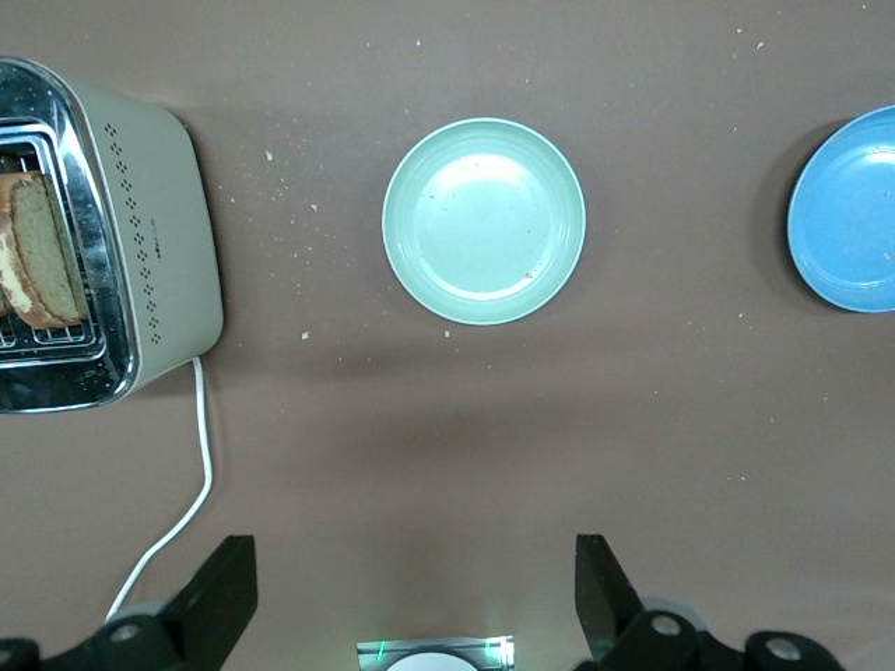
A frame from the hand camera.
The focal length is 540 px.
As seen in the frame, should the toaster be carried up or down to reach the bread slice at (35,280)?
Down
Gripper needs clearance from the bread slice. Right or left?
Right
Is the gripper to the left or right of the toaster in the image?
Right
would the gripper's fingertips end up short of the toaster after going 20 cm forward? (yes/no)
Yes
